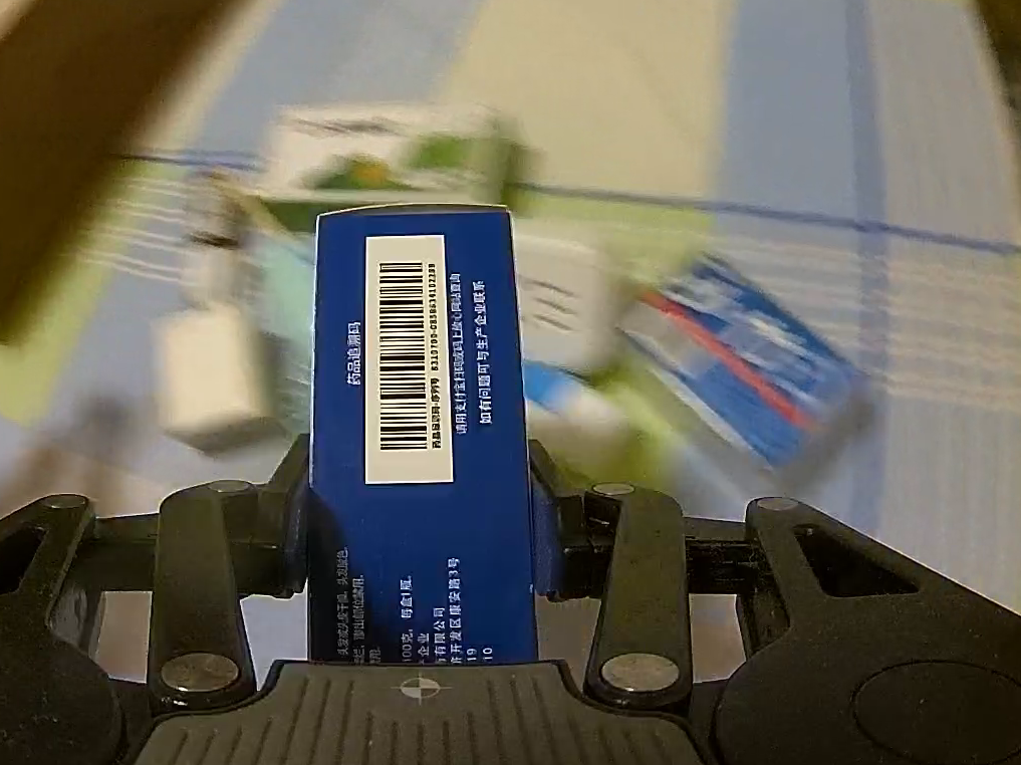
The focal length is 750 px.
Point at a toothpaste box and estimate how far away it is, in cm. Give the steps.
Location: (418, 417)
Opposite edges: (312, 436), (525, 432)
Apparent size = sqrt((525 - 312)^2 + (436 - 432)^2) = 213 px
True size ≈ 3.4 cm
Distance = focal length * true size / apparent size = 750 * 3.4 / 213 = 12.0 cm
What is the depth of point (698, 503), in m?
0.251
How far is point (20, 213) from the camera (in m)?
0.389
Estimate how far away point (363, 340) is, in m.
0.124
